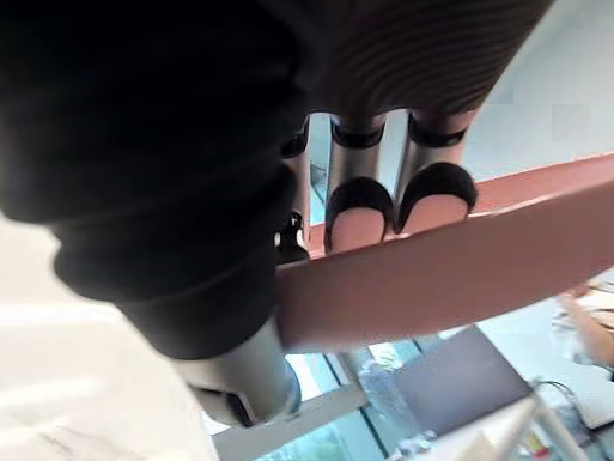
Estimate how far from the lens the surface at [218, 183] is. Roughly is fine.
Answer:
approx. 0.06 m
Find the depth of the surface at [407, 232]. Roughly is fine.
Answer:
approx. 0.12 m
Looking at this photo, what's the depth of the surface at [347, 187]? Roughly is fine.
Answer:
approx. 0.12 m
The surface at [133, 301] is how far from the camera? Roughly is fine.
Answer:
approx. 0.06 m
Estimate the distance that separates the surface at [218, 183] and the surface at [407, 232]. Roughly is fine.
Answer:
approx. 0.08 m
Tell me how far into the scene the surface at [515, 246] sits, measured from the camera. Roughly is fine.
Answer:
approx. 0.09 m
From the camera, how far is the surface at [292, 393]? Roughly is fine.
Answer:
approx. 0.10 m
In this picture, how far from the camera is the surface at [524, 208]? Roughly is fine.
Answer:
approx. 0.09 m
